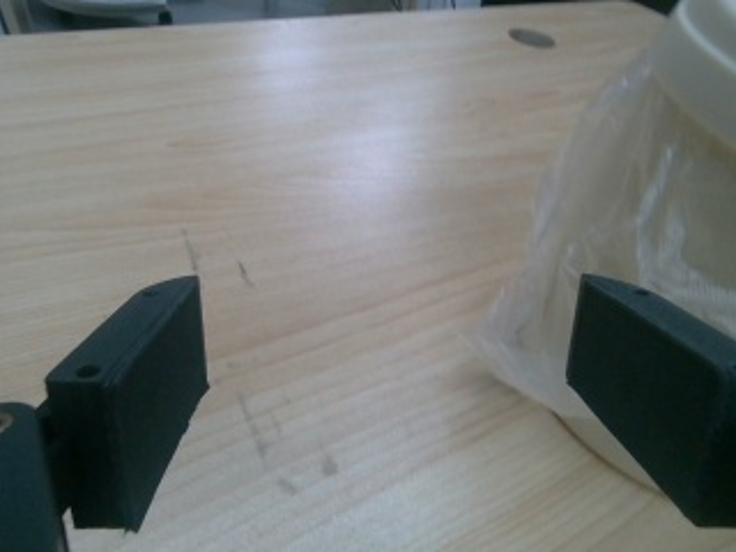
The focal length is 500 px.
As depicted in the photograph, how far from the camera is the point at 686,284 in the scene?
137 mm

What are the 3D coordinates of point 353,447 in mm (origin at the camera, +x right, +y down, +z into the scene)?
(-6, 65, 190)

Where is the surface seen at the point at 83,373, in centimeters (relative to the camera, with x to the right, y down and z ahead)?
(-3.8, 1.3, 6.4)

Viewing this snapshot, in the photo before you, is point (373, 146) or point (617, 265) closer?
point (617, 265)

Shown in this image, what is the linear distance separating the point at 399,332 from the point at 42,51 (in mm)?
349

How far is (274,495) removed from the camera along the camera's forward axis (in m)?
0.172

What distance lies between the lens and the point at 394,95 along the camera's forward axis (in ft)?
1.277

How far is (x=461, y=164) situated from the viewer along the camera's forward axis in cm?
33.7

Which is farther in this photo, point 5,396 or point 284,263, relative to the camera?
point 284,263

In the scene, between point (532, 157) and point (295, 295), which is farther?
point (532, 157)

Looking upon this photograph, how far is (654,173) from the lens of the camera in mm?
148

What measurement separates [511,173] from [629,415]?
0.894ft

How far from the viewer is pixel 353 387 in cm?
20.7

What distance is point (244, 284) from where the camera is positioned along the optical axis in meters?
0.235

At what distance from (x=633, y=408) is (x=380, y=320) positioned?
0.154m

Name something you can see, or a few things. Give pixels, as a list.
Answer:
- clear plastic liner (654, 242)

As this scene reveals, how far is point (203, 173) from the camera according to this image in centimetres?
28.7
